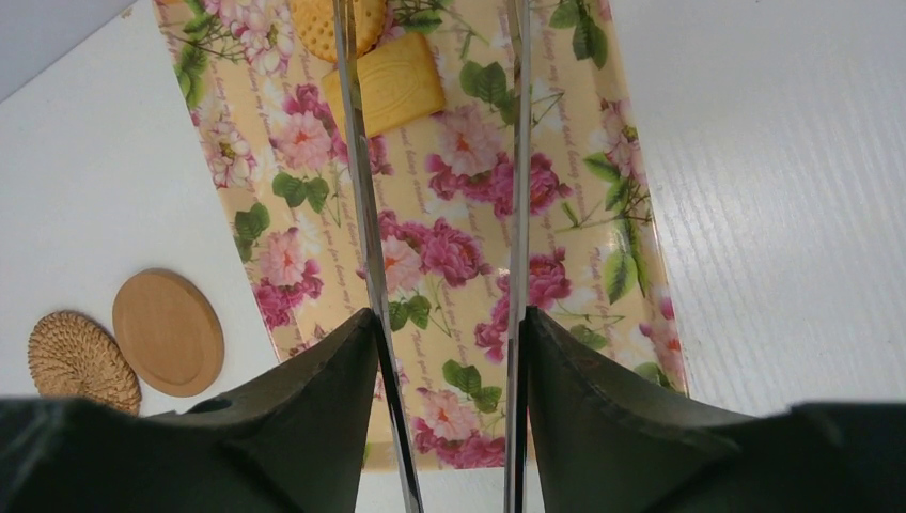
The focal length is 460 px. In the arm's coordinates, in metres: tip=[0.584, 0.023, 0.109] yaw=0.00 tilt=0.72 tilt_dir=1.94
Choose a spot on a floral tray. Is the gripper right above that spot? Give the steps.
Floral tray: pixel (250, 74)
Going straight down, the gripper lands at: (503, 260)
Offset right in the picture ~ -0.138 m
Offset up in the picture ~ 0.095 m
Picture right, in the arm's axes = (cos(yaw), sin(yaw)) = (cos(0.00), sin(0.00)) = (1.000, 0.000)
Picture up, in the arm's axes = (-sin(yaw), cos(yaw)) = (0.000, 1.000)
Move = offset right * picture right + offset up * picture up = -0.138 * (1.000, 0.000) + 0.095 * (0.000, 1.000) = (-0.138, 0.095) m
Target = tip + move = (0.584, 0.023) + (-0.138, 0.095) = (0.446, 0.118) m
Distance to move = sqrt((-0.138)**2 + 0.095**2) = 0.168 m
Lined up (within 0.02 m)? 0.168 >= 0.02, so no
